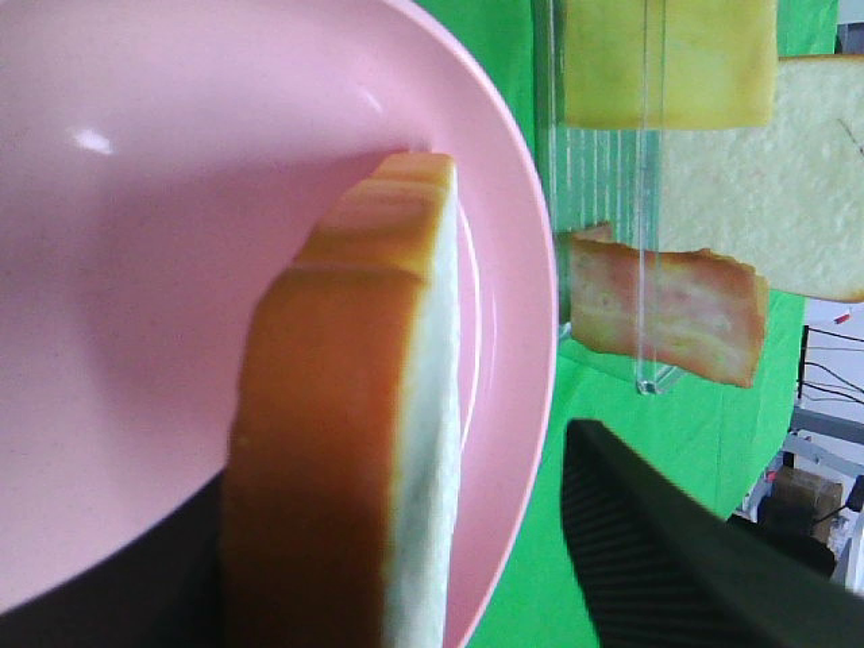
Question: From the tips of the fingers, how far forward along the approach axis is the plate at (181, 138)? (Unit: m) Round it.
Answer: 0.04

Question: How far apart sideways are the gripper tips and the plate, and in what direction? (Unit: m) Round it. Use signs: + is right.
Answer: -0.05

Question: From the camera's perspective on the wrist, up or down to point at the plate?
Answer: up

